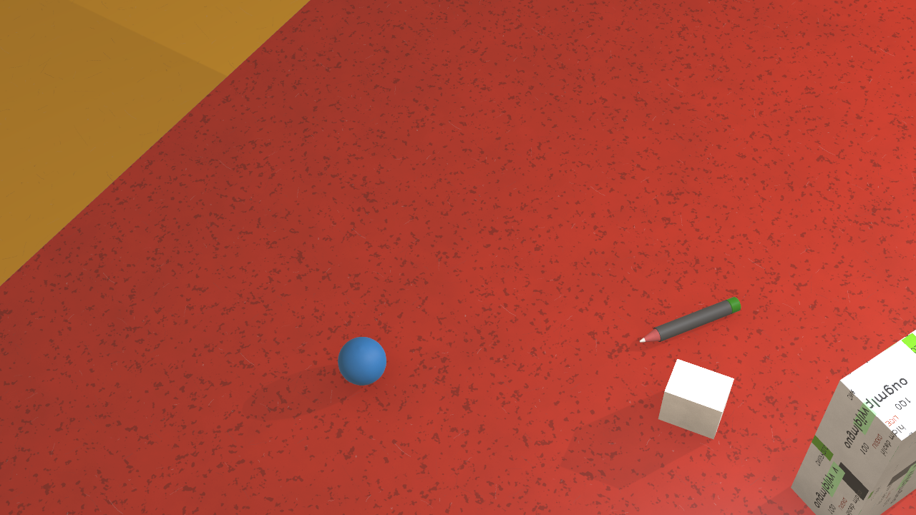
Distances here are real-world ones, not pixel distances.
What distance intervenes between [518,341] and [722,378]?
18.8 centimetres

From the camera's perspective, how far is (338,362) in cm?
100.9

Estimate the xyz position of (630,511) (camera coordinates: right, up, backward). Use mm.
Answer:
(142, -209, -948)

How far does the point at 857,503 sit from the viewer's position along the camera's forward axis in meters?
0.88

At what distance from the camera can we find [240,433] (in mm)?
1001

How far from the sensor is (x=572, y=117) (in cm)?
122.0

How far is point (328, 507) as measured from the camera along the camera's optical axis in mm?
957

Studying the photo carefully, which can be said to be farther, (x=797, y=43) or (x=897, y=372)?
(x=797, y=43)

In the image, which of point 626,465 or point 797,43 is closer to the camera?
point 626,465

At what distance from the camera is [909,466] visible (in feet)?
2.85

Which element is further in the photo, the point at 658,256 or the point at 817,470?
the point at 658,256

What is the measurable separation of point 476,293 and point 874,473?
39.8 centimetres

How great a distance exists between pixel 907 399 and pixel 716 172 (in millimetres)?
409

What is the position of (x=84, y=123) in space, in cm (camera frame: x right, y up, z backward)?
(-70.9, 25.5, -218.6)

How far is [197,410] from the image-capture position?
1015 mm

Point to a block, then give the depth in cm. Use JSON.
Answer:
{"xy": [695, 398], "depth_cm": 95.7}

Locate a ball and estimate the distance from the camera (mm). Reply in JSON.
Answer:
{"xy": [362, 360], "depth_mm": 996}

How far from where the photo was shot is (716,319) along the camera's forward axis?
41.47 inches

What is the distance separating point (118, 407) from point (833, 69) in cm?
82.0
